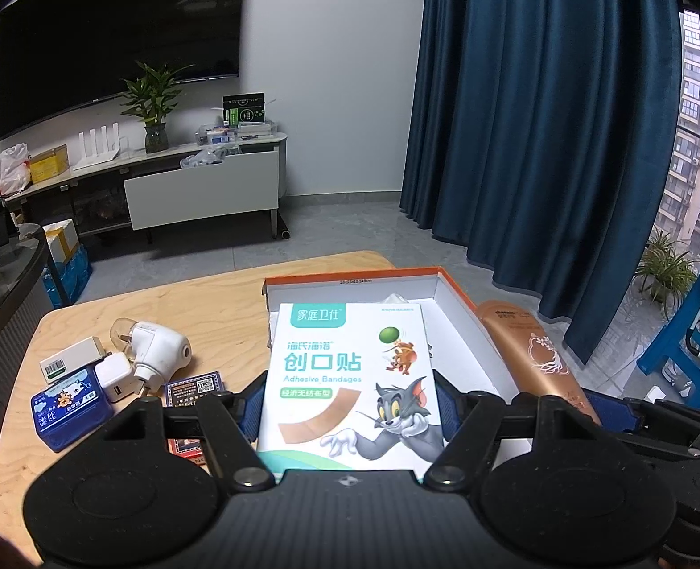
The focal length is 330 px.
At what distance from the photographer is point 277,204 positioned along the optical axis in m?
1.266

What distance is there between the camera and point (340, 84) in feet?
4.805

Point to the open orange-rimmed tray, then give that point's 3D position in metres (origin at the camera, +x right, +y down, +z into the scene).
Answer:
(459, 318), at (0.134, 0.040, 0.388)

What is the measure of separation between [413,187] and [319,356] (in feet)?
5.573

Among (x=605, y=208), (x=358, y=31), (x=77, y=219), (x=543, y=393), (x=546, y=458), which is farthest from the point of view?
(x=358, y=31)

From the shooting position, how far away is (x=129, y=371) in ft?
0.883

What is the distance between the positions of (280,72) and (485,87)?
3.117ft

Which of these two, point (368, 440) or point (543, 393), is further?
point (543, 393)

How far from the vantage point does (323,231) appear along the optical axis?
1.563 metres

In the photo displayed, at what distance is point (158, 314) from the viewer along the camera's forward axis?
1.269ft

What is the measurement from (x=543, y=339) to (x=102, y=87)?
1.789 m

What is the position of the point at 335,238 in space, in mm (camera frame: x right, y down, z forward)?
(-66, -212, 1512)

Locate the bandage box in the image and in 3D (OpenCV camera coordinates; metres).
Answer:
(352, 380), at (0.001, 0.037, 0.125)

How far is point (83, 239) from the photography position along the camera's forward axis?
47.32 inches

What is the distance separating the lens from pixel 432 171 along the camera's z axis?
1510mm

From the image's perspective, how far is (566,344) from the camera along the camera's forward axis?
952mm

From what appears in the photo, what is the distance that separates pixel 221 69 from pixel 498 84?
47.45 inches

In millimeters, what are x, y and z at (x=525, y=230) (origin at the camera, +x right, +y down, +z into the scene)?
(643, -205, 1081)

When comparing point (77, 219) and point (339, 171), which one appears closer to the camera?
point (77, 219)
